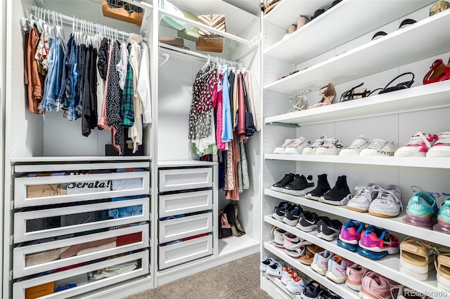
What does the white sneaker seen at [417, 145] measure across?
a. 3.8 inches b. 2.5 inches c. 8.6 inches d. 5.7 inches

a.

What distance separates the clothes rod seen at [72, 20] from the pair of sneakers seen at [369, 147]?
a. 18.5 inches b. 73.6 inches c. 36.9 inches

b.

What is the real-world size of the pair of sneakers seen at [369, 147] at its longest?
a. 6.8 inches b. 4.6 inches c. 14.5 inches d. 9.9 inches

d.

Along its longest axis, how long is the clothes rod seen at [72, 20]?
a. 59.4 inches b. 30.0 inches

b.

How far from the camera would you say the pair of sneakers seen at [369, 147] is?
a. 79.1 inches b. 44.5 inches c. 14.1 inches d. 25.0 inches

b.

